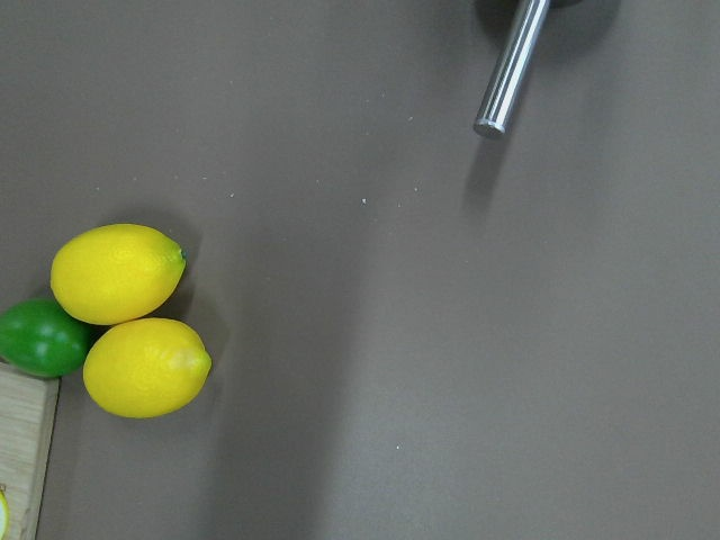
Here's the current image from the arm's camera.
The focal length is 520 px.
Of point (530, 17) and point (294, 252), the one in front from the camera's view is point (530, 17).
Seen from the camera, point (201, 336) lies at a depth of 386 mm.
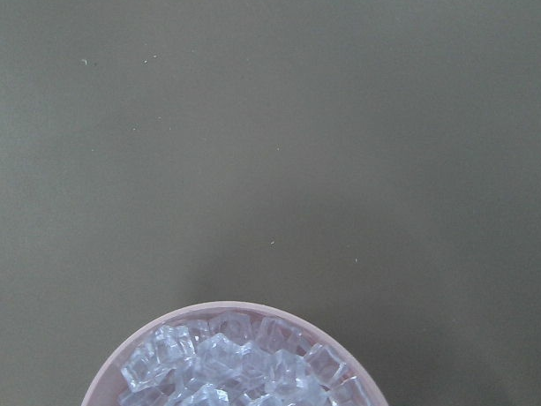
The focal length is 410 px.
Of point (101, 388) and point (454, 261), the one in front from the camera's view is point (101, 388).
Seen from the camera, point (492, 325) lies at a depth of 313 mm.
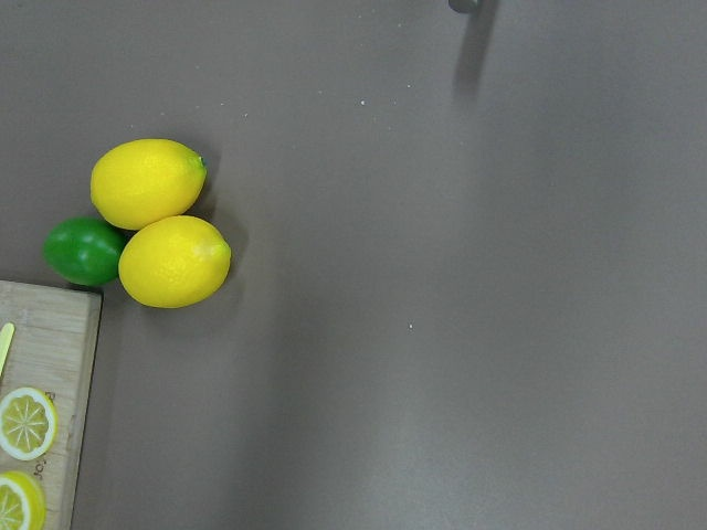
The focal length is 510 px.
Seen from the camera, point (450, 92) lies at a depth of 384 mm.
